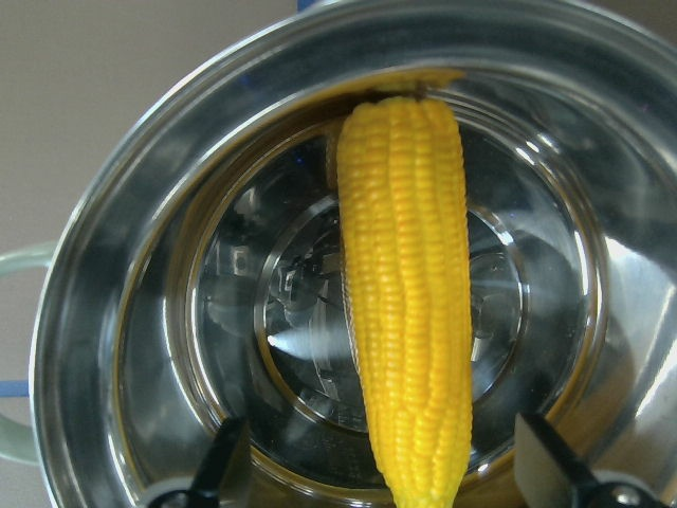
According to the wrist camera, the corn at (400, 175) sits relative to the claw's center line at 8cm up.
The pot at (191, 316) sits 9cm from the gripper's fingertips.
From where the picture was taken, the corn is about 17cm away.
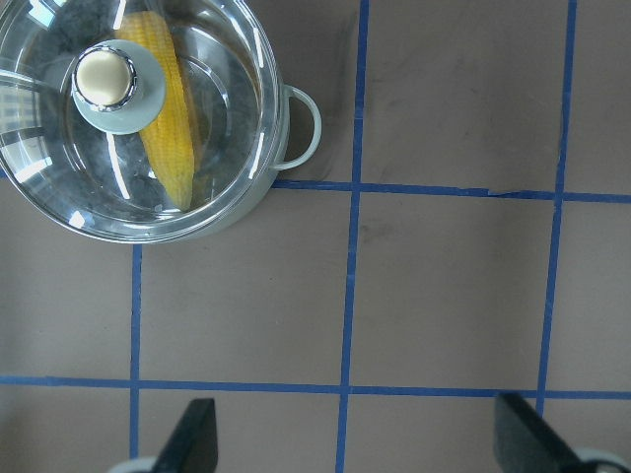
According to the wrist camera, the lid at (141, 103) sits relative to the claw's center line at 14cm up.
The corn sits 33cm from the gripper's fingertips.
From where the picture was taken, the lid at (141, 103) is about 33cm away.
